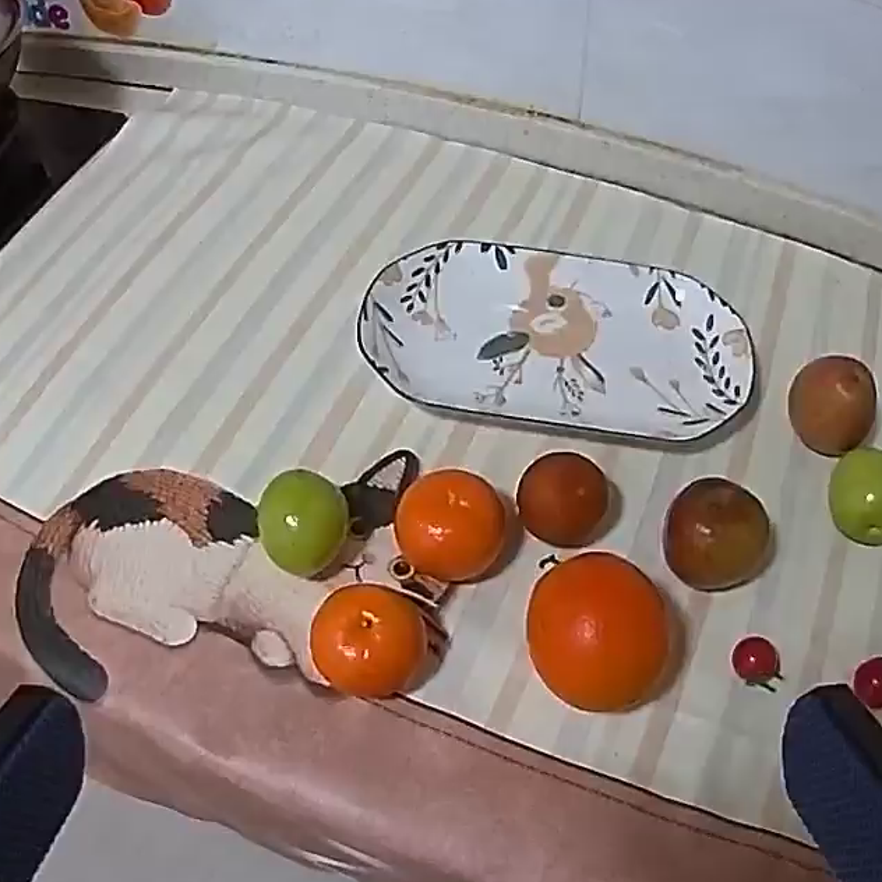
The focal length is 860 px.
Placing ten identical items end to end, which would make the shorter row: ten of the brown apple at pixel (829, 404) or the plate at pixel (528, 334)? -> the brown apple
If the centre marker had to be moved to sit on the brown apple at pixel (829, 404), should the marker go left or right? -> right
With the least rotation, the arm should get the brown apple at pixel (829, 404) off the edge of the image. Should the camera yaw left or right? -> left
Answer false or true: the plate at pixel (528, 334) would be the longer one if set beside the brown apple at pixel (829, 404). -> true
